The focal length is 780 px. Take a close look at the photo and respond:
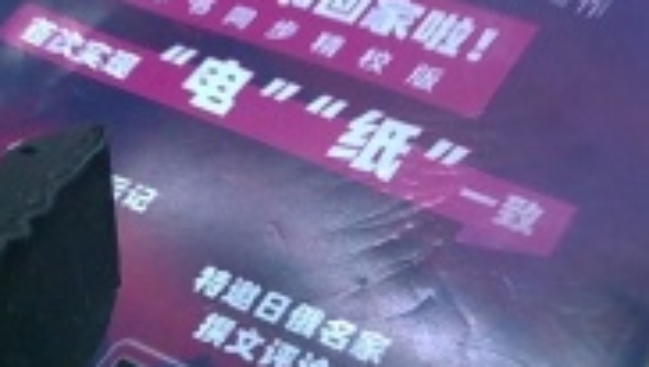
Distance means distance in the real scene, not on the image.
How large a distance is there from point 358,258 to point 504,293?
0.075 ft

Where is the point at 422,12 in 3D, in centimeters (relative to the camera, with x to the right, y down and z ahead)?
(1.9, -3.2, 14.4)

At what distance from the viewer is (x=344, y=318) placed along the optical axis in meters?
0.119

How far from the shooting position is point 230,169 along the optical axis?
0.437ft

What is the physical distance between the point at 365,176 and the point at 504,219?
24mm

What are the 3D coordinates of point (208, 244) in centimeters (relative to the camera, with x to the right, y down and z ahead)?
(-1.9, 1.0, 12.7)

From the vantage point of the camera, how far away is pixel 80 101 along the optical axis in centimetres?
14.4

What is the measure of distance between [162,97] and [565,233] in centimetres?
7.4

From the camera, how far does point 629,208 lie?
4.77 inches

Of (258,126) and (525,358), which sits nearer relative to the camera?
(525,358)

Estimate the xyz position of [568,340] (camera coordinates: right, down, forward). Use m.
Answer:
(0.035, 0.022, 0.113)

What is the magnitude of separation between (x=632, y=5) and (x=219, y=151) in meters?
0.080

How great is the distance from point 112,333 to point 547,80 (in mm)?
83

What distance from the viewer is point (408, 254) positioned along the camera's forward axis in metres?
0.122

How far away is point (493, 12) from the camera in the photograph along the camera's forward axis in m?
0.142

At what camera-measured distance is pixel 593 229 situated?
12.0cm

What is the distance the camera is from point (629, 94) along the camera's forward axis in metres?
0.131

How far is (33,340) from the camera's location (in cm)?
7.1

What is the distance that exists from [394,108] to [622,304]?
0.159ft
